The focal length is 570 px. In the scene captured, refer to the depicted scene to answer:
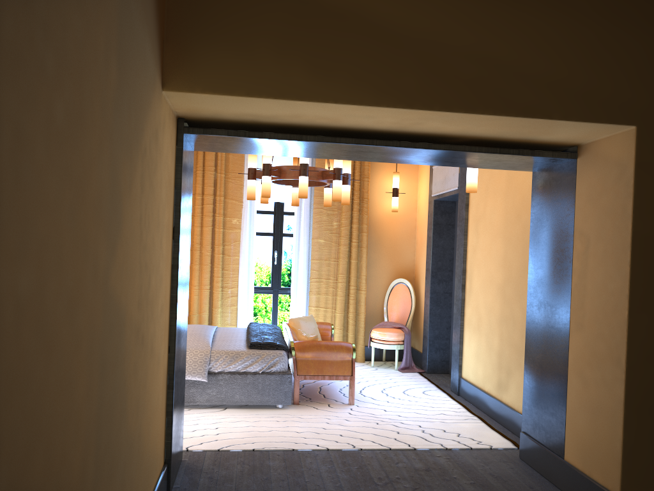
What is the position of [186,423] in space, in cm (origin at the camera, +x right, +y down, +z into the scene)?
(-115, 136, 464)

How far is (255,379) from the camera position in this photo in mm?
5123

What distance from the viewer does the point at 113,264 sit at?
1.90m

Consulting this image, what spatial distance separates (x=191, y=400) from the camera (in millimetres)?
5051

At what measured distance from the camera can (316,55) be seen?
111 inches

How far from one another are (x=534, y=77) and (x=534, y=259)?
153 centimetres

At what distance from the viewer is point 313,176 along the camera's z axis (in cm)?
546

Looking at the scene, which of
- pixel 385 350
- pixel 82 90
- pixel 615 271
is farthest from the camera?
pixel 385 350

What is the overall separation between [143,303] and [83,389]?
867 millimetres

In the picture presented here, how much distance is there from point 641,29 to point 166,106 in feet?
8.37

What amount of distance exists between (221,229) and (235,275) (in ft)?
2.05

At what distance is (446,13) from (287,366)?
3371 mm

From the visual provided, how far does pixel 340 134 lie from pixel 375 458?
2.27 metres

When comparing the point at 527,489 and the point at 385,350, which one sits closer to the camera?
the point at 527,489

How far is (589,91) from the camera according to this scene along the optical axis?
9.88ft

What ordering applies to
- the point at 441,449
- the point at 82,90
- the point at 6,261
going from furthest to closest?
the point at 441,449, the point at 82,90, the point at 6,261

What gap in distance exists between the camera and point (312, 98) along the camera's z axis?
2819mm

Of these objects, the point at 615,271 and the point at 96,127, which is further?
the point at 615,271

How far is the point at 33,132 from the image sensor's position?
1.18 meters

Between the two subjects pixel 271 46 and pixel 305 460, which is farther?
pixel 305 460

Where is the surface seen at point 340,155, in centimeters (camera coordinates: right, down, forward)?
(9, -68, 378)

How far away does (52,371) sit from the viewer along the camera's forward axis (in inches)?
53.0

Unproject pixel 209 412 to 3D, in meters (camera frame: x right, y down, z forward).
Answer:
(-1.03, 1.36, 5.00)
